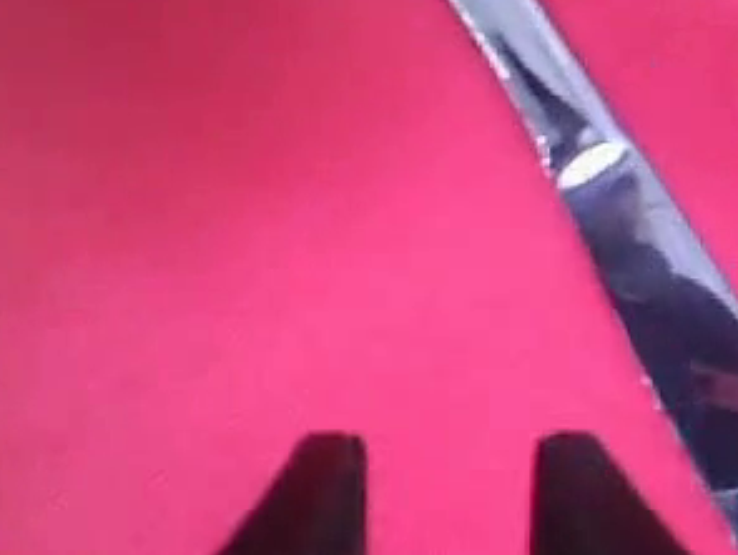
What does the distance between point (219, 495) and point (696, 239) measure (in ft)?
0.23

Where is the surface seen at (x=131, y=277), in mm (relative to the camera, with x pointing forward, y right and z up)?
(161, -30, 0)

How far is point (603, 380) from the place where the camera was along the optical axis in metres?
0.15

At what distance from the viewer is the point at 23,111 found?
0.16 meters

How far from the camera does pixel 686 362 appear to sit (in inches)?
6.04

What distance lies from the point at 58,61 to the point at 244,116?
0.081ft

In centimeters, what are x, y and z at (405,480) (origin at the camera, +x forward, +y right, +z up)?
(16.1, 0.5, -2.6)

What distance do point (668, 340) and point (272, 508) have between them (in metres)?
0.07

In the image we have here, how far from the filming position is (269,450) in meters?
0.16

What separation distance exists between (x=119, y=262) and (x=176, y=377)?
0.02 m

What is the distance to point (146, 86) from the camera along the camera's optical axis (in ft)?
0.53

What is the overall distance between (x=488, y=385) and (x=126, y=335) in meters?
0.05

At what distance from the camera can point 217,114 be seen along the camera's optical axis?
16.1cm

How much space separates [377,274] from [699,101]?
4.8 centimetres

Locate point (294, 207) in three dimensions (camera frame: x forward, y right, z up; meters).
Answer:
(0.161, -0.010, 0.009)

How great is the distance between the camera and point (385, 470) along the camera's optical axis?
0.528 ft

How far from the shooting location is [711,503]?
0.15 m

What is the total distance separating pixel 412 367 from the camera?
161 mm
